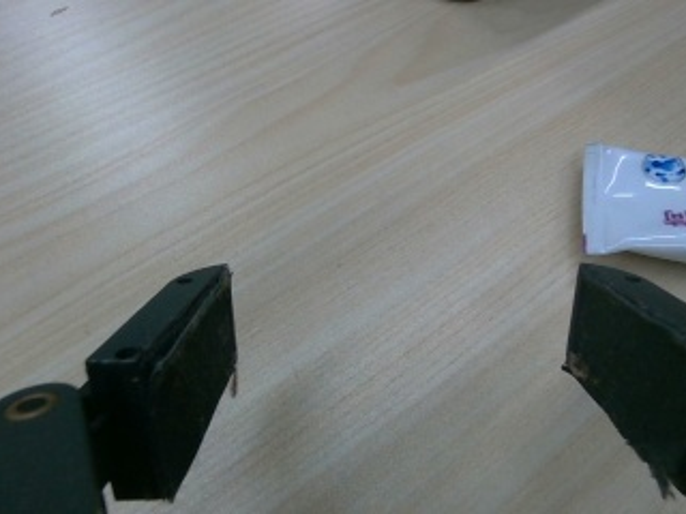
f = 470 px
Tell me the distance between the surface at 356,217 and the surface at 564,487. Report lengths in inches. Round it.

They're about 4in apart.

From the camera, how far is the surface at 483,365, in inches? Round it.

Depth: 5in.

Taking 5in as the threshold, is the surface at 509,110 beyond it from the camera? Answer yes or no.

Yes

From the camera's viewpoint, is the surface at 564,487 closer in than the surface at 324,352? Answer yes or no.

Yes

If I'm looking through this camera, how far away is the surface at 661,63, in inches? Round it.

The camera is 7in from the surface at 661,63.

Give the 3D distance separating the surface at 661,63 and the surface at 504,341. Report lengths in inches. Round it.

About 6in.

